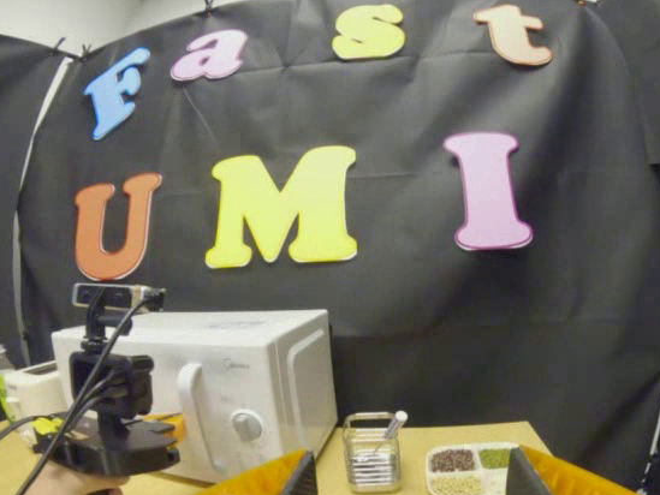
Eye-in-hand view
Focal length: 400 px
point <170, 376> z-depth: 0.47 meters
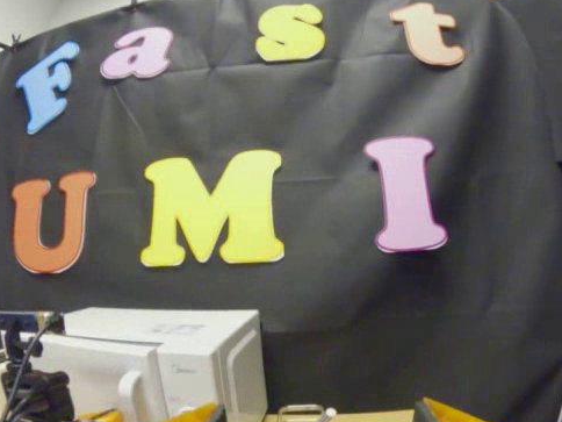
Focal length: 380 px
point <300, 90> z-depth: 0.92 meters
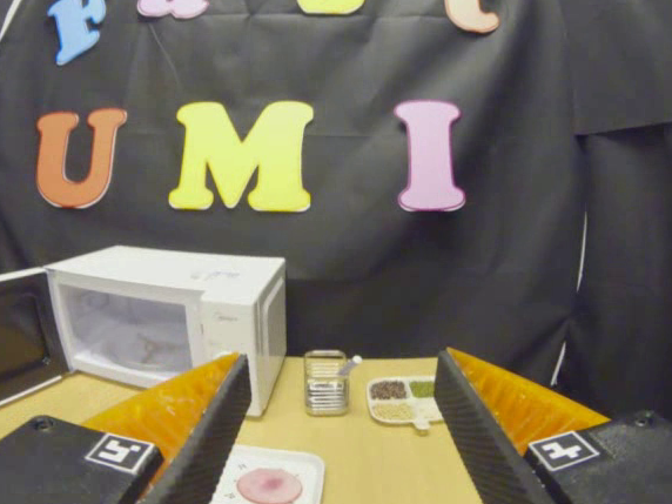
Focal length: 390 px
point <564, 177> z-depth: 0.84 meters
